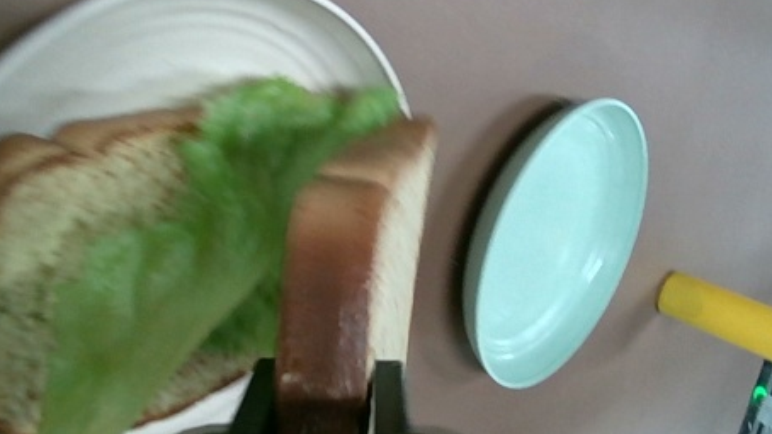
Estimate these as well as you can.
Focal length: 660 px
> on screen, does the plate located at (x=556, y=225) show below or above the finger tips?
Above.
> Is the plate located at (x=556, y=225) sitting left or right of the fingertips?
Right.
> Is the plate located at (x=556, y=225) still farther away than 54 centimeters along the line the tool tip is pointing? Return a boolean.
False
